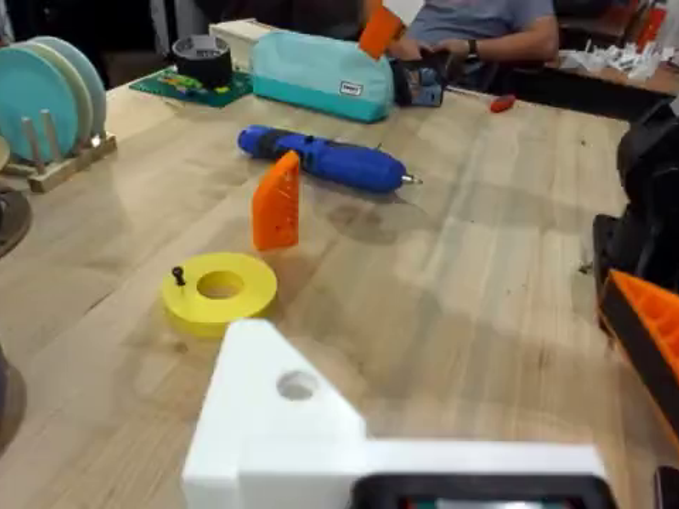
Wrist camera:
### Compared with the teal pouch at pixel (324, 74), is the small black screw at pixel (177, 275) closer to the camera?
yes

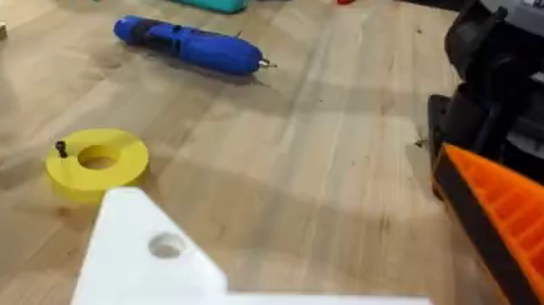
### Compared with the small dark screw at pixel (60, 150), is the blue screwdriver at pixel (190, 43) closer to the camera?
no

